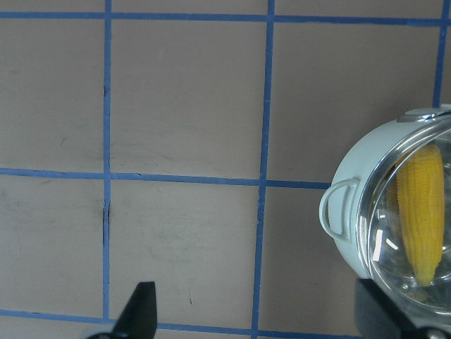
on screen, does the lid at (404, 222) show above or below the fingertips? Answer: Above
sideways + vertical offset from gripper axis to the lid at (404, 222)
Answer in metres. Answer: 0.211 meters right / 0.034 meters down
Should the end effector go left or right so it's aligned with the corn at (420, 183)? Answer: Right
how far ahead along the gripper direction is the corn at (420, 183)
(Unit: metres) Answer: 0.227 meters
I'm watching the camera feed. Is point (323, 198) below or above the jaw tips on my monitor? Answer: Above
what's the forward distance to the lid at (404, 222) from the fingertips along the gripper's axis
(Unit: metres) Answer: 0.246 meters
